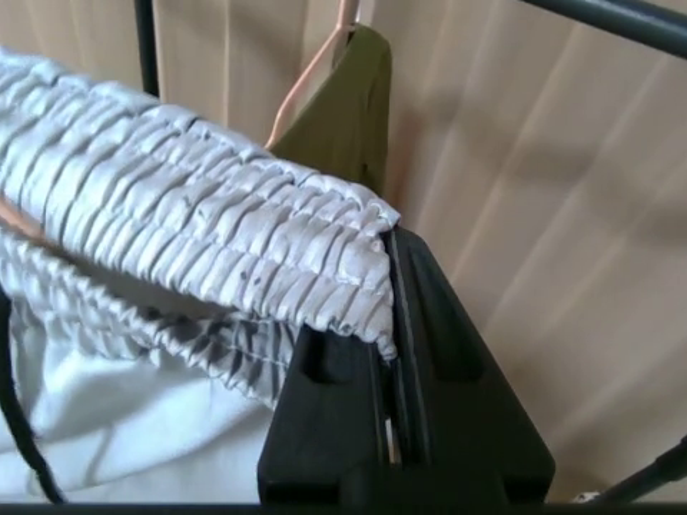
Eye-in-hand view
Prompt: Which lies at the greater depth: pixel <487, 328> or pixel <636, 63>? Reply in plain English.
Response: Pixel <487, 328>, I'd say.

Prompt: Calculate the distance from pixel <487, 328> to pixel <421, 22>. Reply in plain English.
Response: The distance is about 575 millimeters.

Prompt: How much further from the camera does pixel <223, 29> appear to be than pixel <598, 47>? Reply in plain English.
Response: 149 millimeters behind.

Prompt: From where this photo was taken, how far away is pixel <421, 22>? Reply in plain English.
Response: 564 millimeters or so.

